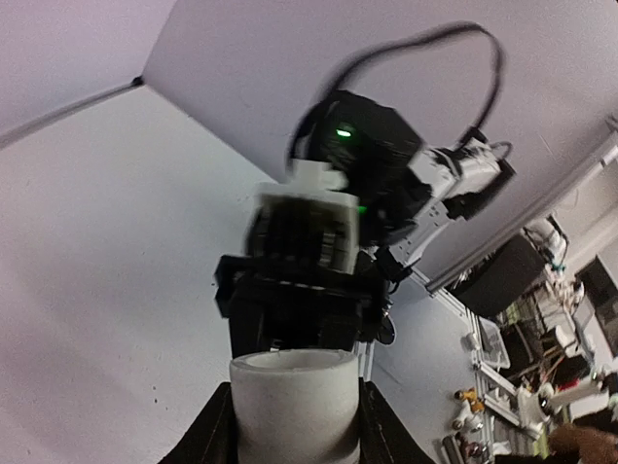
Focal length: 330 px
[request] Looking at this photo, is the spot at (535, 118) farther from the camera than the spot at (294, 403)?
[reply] Yes.
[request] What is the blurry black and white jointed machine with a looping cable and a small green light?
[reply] A robot arm
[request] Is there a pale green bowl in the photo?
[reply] No
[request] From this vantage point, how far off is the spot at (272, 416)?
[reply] About 6.6 cm.
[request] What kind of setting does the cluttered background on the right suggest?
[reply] A workshop or lab
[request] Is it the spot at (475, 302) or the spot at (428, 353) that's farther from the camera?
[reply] The spot at (475, 302).
